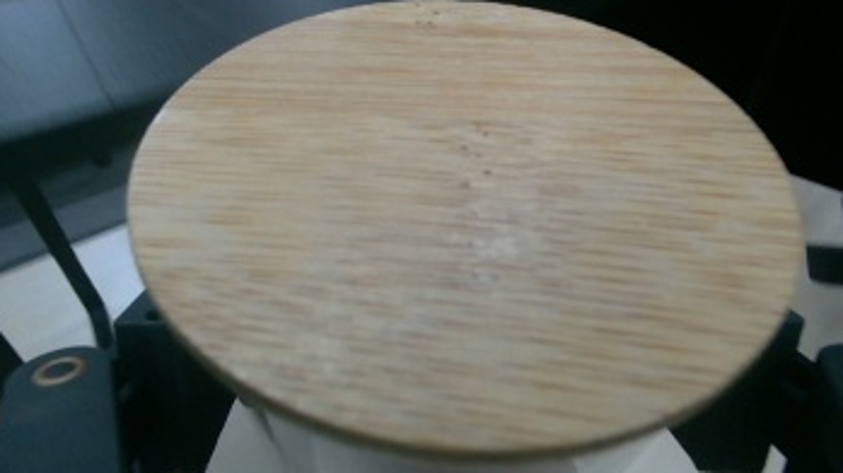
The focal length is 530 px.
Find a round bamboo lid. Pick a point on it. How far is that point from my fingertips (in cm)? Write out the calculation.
Where the fingertips would meet: at (433, 247), depth ≈ 11.4 cm
Round bamboo lid: at (464, 223), depth ≈ 7.0 cm
Ahead = object depth − fingertip depth = 7.0 − 11.4 = -4.4 cm
Right of the fingertips ≈ 0.0 cm
Down from the fingertips ≈ -0.6 cm
Straight-line distance = √(ahead² + right² + down²) = √((-4.4)² + 0.0² + (-0.6)²) = 4.4 cm
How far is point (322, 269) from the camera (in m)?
0.07
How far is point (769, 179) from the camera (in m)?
0.07
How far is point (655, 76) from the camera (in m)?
0.09
